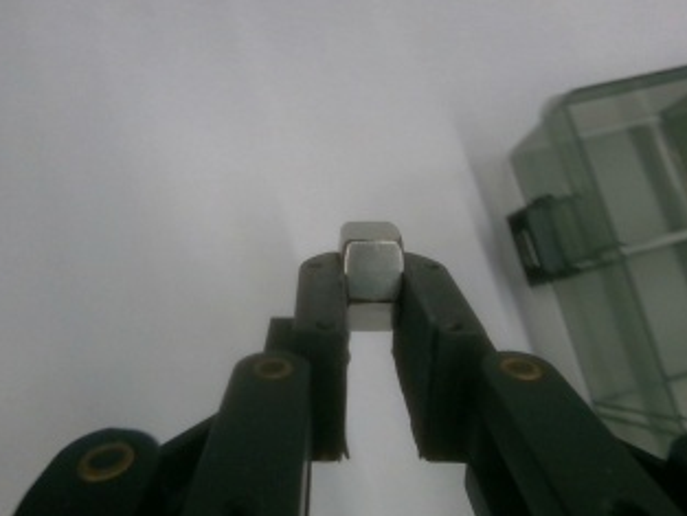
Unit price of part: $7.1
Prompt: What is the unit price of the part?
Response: The unit price of the part is $7.1.

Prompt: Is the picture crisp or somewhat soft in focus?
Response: The picture is somewhat soft and slightly blurry.

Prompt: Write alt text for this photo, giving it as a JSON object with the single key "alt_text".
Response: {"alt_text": "Dark gripper jaws holding a small silvery metal piece above a pale surface, with a clear compartment box at the right."}

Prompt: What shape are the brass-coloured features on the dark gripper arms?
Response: Round rings

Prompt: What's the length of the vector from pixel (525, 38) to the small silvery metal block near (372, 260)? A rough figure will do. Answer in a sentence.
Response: The Euclidean distance from pixel (525, 38) to the small silvery metal block near (372, 260) measures 15 cm.

